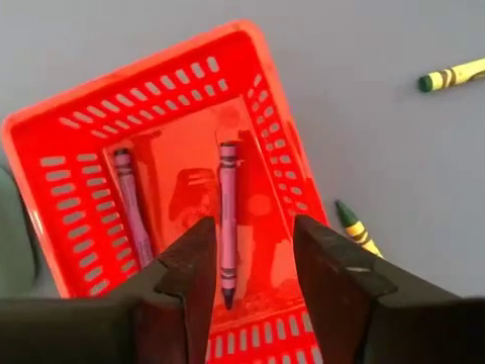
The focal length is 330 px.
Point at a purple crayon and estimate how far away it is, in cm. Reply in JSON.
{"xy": [227, 147], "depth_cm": 17.1}
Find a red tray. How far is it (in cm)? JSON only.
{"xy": [196, 97], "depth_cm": 16.3}
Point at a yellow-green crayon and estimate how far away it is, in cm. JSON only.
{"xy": [443, 79], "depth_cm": 15.9}
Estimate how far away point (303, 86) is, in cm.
17.3
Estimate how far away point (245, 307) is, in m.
0.18
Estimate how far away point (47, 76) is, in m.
0.19
